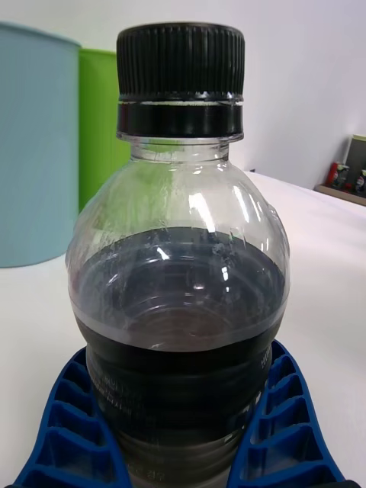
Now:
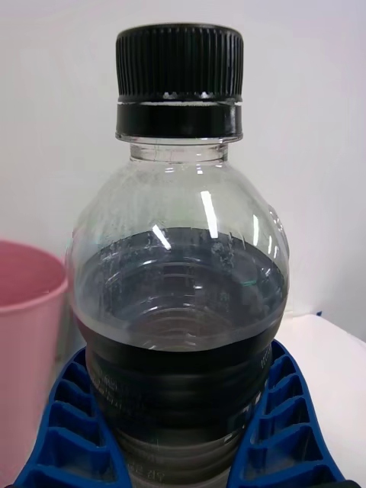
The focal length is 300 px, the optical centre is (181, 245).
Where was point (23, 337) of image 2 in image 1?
out of view
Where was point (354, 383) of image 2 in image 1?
[282, 207]
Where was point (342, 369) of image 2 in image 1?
[272, 200]
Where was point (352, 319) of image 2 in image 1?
[285, 178]
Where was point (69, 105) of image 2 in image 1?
out of view
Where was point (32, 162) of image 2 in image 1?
out of view
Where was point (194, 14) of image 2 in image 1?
out of view
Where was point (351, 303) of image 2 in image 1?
[283, 160]
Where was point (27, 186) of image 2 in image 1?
out of view
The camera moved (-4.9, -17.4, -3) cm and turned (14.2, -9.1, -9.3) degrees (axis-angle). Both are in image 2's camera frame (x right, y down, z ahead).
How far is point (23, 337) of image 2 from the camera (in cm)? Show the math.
In image 1: out of view, so can't triangulate
Depth ≈ 24.3 cm
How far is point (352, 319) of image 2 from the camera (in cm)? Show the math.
In image 1: (285, 178)
Lens distortion: small
Without the rotation = (285, 178) rotated by (-14.2, 9.1, 9.3) degrees = (344, 274)
Parallax in y = 274 - 319 = -45 px
Pixels from centre = 274 - 245 = 29 px
Depth = (focal length * move down - pixels from centre * move ahead) / parallax = (300 * (-17.4) - 29 * (-3)) / (-45) = (-5220 - (-87)) / (-45) = -5133 / (-45) = 114.1 cm
